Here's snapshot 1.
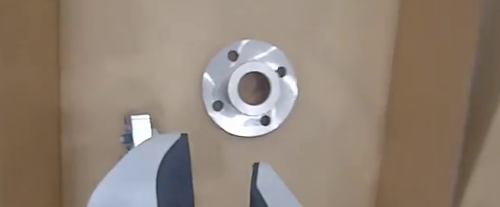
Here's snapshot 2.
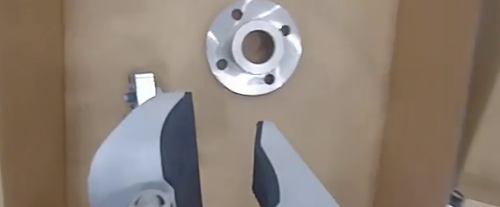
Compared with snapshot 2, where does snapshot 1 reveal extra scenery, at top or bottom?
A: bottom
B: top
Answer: B
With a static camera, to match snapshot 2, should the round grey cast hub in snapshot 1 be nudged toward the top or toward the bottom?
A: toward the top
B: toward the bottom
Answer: A
